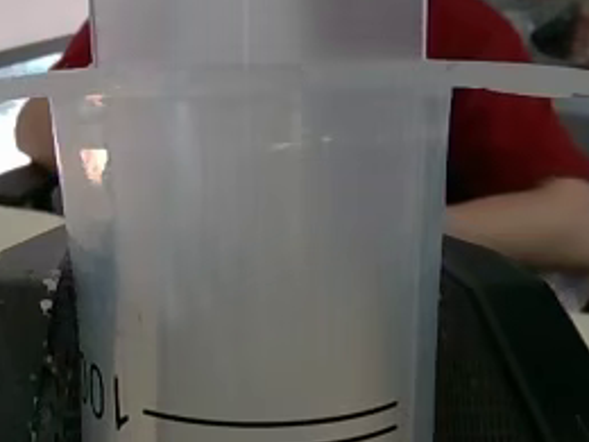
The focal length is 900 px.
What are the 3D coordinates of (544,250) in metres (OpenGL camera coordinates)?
(0.262, -0.031, -0.999)

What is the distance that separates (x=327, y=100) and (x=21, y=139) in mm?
964

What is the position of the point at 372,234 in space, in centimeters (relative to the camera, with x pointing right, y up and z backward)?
(0.6, -0.1, -7.7)

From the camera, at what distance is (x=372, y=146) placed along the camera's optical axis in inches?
2.95

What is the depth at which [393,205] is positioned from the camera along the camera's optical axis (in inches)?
3.04

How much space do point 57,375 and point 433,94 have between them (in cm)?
4.0

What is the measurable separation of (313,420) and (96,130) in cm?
3.1

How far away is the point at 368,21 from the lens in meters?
0.078

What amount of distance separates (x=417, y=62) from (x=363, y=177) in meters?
0.011

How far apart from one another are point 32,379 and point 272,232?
0.022 meters

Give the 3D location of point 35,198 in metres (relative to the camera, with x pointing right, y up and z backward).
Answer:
(-0.272, 0.023, -0.909)

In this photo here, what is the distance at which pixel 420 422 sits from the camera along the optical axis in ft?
0.270

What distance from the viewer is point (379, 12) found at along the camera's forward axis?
7.8 centimetres

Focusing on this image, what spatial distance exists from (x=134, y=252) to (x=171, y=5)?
21 millimetres

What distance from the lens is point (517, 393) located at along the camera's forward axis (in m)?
0.071

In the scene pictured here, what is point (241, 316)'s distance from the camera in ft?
0.243

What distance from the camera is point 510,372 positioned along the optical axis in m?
0.073

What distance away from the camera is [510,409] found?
2.80 inches
